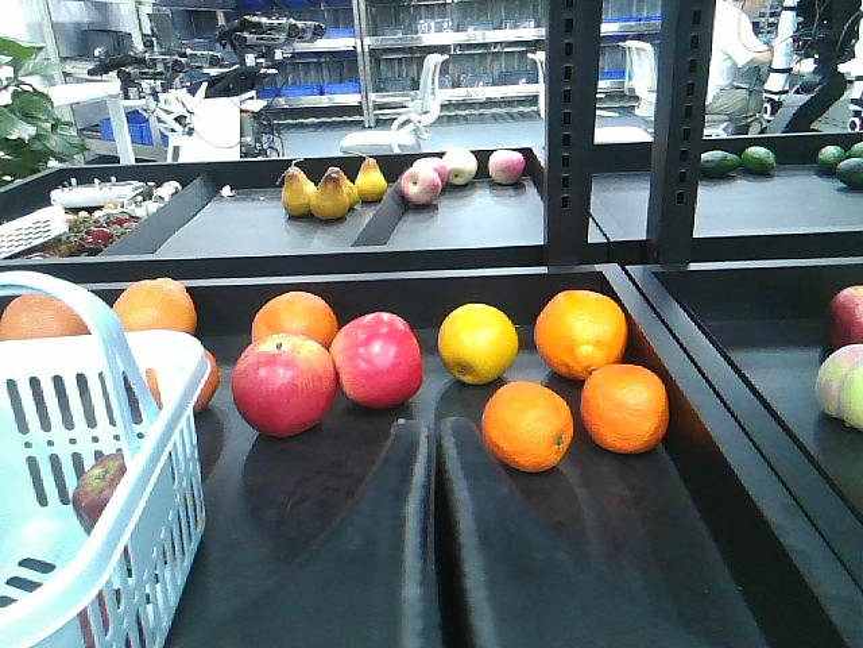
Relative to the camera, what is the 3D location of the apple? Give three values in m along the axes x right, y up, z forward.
(-0.133, -0.067, 0.595)
